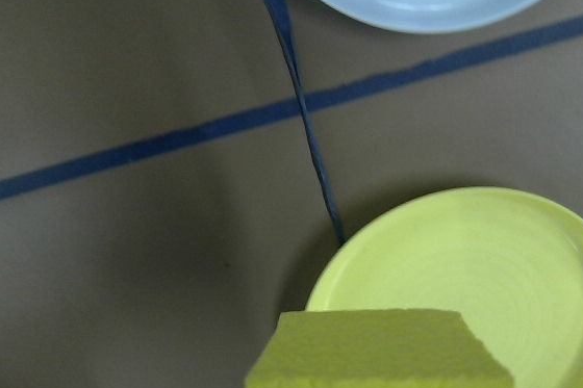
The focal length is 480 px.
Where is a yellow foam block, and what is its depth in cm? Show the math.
Position in the image: (378, 380)
Edge pixels: (246, 381), (512, 381)
Span in the image = 512 - 246 = 266 px
Real span: about 5.9 cm
Depth = focal length * real span / span in the image = 480 * 5.9 / 266 = 10.6 cm
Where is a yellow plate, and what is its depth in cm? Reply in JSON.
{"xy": [518, 276], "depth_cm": 28.4}
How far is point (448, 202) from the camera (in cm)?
26.6
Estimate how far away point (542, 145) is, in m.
0.266
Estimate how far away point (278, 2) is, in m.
0.241
